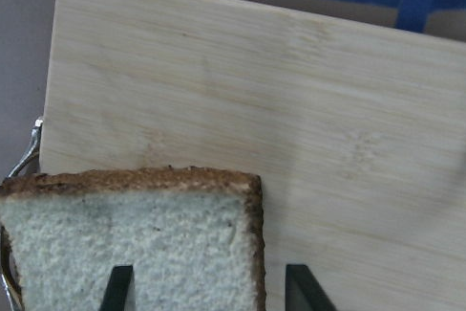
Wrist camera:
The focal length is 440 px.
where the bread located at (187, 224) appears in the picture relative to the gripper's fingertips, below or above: above
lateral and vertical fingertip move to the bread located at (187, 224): 1 cm to the left, then 2 cm up
